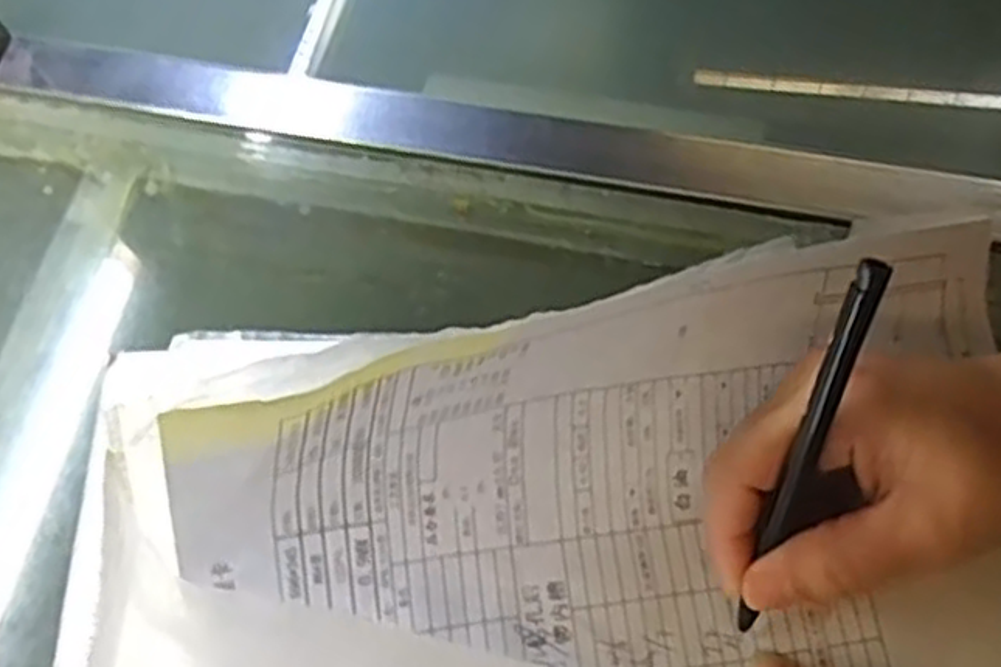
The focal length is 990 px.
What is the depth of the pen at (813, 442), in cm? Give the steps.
Edge pixels: (888, 264), (745, 632)
Real span across the view ≈ 11.8 cm
Span in pixels = √((888 - 745)² + (632 - 264)²) = 395 px
Depth = focal length · real span / span in pixels = 990 · 11.8 / 395 = 29.6 cm
